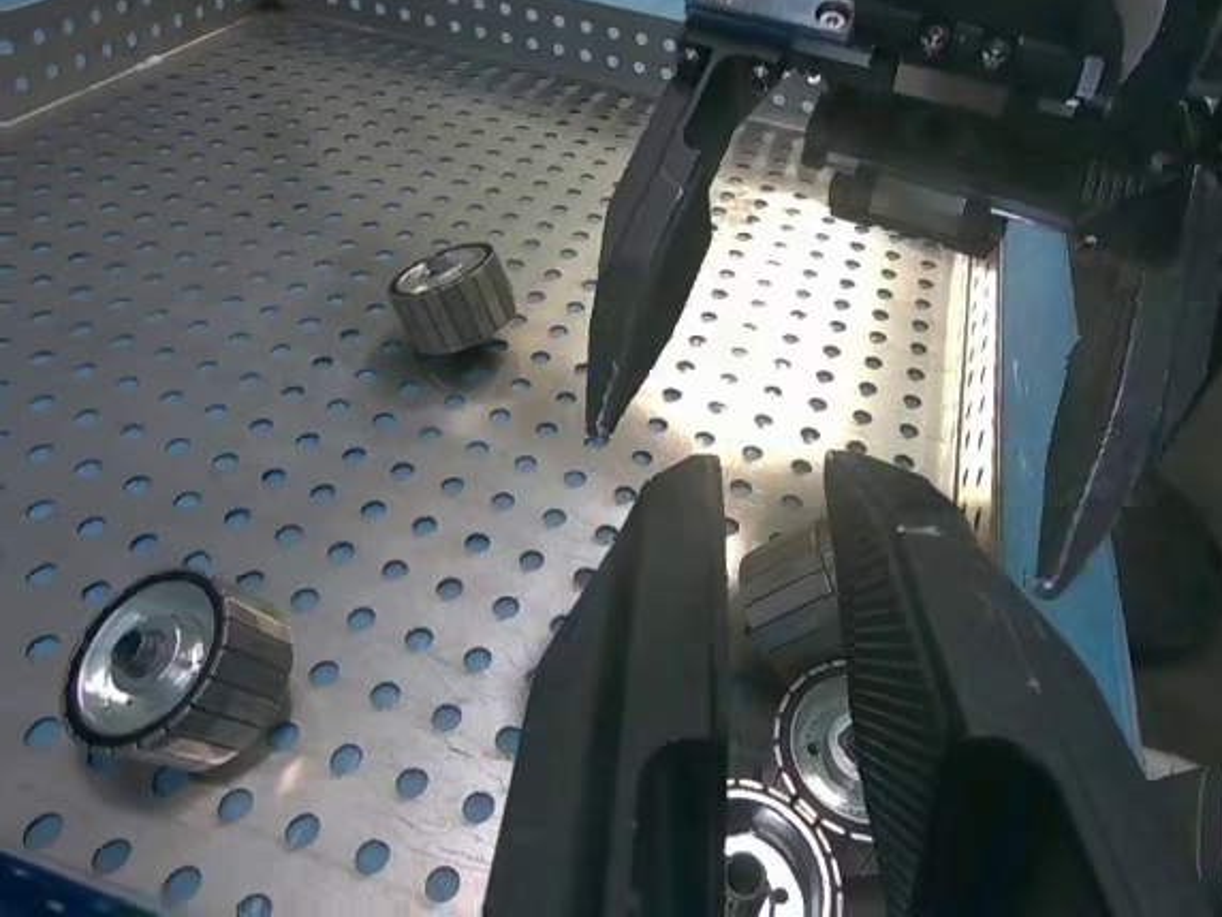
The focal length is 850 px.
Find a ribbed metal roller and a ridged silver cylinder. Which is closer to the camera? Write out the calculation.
Ribbed metal roller: at (178, 676), depth ≈ 15.4 cm
Ridged silver cylinder: at (453, 298), depth ≈ 24.2 cm
Compare the depths: 15.4 < 24.2
Closer: ribbed metal roller
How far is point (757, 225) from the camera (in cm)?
33.6
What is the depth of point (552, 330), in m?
0.278
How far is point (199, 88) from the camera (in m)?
0.378
